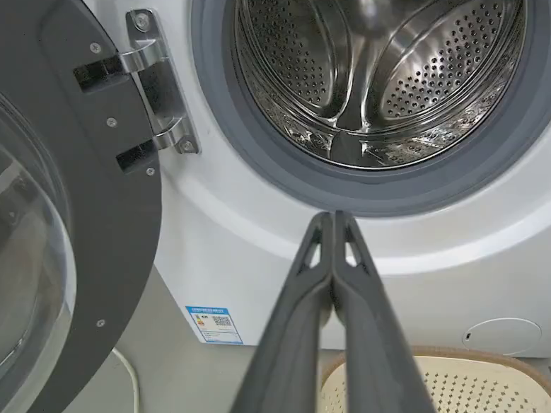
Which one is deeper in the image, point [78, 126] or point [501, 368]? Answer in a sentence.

Point [501, 368] is more distant.

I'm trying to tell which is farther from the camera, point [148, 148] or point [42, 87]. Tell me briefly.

Point [148, 148], I'd say.

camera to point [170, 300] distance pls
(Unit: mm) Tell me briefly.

Maybe 773 millimeters.

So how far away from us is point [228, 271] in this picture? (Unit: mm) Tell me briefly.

Roughly 500 millimeters from the viewpoint.

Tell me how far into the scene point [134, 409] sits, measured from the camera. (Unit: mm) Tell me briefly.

Looks like 620 millimeters.

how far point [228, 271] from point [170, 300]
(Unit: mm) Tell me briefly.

roughly 331 millimeters

